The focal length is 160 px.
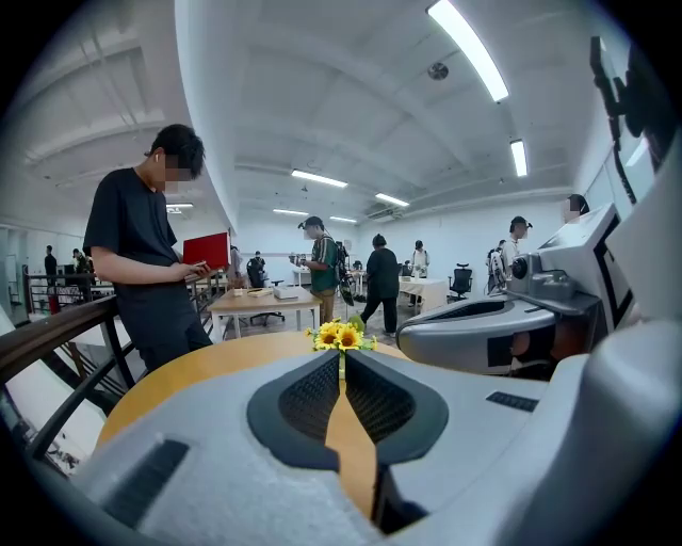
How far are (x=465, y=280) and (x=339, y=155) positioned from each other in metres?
4.62

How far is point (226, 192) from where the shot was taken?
2.56m

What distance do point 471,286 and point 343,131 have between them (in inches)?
196.41

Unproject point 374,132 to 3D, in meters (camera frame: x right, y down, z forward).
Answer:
(0.641, -2.634, 2.488)

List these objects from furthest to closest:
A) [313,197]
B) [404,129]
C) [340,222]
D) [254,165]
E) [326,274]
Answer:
1. [340,222]
2. [313,197]
3. [254,165]
4. [404,129]
5. [326,274]

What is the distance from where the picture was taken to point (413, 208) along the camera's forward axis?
4.80 m

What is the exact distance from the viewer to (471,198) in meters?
3.40

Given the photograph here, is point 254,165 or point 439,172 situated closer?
point 254,165

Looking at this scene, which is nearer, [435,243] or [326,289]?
[326,289]

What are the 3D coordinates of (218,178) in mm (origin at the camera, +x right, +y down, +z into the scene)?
(-1794, -1351, 1838)

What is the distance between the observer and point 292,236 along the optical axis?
5.95m

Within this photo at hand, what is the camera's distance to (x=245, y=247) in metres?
5.18

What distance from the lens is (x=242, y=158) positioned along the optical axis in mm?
2831

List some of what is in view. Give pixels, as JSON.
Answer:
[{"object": "standing person", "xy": [144, 257]}]

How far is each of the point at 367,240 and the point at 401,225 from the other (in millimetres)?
1482

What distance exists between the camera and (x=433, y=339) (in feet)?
0.29

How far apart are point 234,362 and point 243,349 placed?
0.10 m

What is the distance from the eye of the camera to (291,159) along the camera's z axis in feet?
10.34
